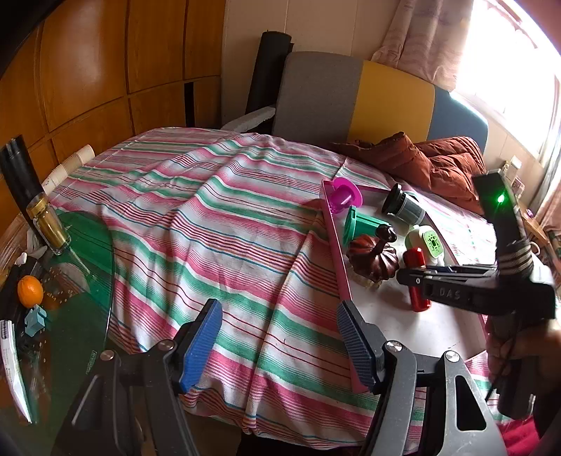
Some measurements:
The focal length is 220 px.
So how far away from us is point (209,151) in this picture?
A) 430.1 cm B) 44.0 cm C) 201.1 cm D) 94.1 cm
B)
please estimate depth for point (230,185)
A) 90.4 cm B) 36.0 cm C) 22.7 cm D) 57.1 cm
B)
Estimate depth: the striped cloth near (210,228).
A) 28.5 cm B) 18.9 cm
A)
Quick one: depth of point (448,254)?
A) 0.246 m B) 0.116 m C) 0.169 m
A)
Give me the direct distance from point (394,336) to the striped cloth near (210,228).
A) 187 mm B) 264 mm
B)
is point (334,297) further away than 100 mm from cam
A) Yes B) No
A)
